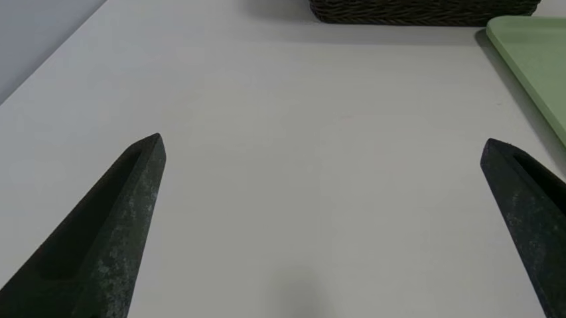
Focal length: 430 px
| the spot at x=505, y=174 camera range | 11 centimetres |
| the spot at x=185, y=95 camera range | 36 centimetres |
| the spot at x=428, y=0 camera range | 43 centimetres |
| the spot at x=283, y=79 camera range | 38 centimetres |
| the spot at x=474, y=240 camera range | 23 centimetres |
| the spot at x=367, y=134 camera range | 31 centimetres |
